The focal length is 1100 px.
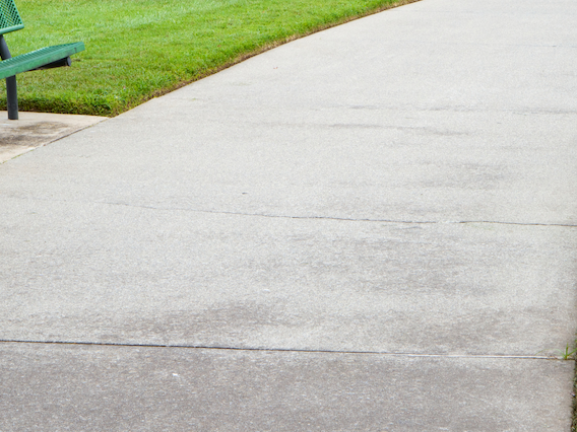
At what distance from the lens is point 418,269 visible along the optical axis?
15.7ft

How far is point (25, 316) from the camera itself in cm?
438

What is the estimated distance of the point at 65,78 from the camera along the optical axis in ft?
29.4

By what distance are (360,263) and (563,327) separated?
1.07 meters

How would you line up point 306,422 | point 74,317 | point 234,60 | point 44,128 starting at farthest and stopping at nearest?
point 234,60
point 44,128
point 74,317
point 306,422

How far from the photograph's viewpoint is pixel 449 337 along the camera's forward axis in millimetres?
4067

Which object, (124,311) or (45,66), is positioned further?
(45,66)

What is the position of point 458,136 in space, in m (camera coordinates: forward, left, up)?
(7.13, -1.11, 0.52)

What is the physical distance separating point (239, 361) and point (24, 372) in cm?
75

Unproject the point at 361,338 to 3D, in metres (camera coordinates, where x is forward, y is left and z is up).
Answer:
(4.09, -0.27, -0.46)

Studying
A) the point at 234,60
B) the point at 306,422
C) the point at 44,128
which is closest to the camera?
the point at 306,422

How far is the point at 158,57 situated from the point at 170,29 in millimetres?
1717

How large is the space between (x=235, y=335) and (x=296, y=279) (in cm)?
63

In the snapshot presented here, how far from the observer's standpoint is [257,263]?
4.91m

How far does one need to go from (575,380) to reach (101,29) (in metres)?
8.90

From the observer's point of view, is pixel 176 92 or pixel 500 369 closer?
pixel 500 369

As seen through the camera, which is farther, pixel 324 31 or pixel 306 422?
pixel 324 31

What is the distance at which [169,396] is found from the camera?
3.69m

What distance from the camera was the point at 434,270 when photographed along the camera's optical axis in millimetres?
4765

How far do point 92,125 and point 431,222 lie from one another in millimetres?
3139

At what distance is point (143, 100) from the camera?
27.7 ft

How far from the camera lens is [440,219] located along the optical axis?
5471 millimetres

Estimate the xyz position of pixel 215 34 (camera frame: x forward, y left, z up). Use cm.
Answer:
(1079, 71, 178)
